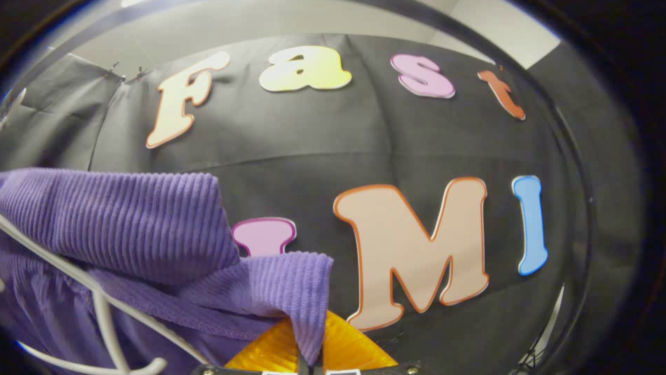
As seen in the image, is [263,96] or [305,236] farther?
[263,96]

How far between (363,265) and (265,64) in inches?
25.16

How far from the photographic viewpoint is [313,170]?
0.408 m

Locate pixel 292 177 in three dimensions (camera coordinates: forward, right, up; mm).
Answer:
(402, -73, 22)

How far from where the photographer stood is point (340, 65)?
546 millimetres

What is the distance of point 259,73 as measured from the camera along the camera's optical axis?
523mm

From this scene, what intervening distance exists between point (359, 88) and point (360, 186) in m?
0.304

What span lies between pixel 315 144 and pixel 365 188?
142mm

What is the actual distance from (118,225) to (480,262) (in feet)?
1.796

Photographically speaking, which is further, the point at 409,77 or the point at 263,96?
the point at 409,77

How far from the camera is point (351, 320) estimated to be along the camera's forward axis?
1.061ft

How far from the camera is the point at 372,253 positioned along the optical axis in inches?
13.98

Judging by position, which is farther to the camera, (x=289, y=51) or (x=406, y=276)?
(x=289, y=51)

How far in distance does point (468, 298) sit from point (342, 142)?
1.489 feet

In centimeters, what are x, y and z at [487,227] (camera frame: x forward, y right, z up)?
(39.9, 34.2, -8.3)

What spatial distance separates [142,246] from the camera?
8.4 cm

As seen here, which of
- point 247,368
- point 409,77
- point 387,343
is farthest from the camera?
point 409,77

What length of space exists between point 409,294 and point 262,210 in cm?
31.8

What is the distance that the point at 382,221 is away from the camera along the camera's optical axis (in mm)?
368

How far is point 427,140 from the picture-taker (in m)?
0.463

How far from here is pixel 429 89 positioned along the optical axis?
548 millimetres

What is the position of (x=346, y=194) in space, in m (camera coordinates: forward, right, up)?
(0.374, 0.022, -0.013)

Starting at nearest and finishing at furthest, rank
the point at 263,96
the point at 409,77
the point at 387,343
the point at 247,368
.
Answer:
the point at 247,368 → the point at 387,343 → the point at 263,96 → the point at 409,77
